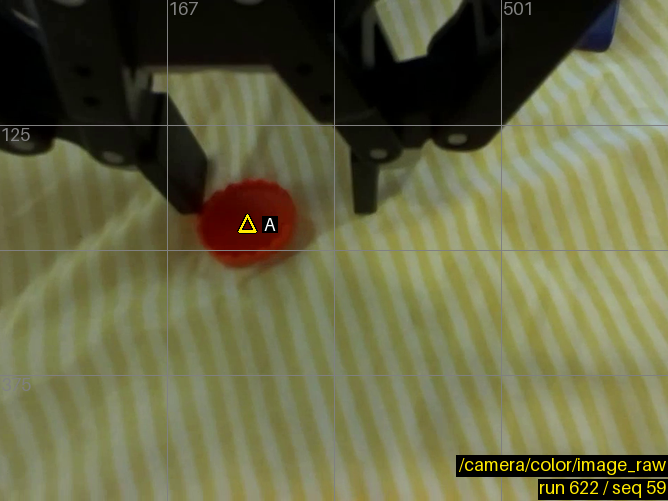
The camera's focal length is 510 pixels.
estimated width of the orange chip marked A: 1.2 inches
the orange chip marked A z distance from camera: 6.3 inches
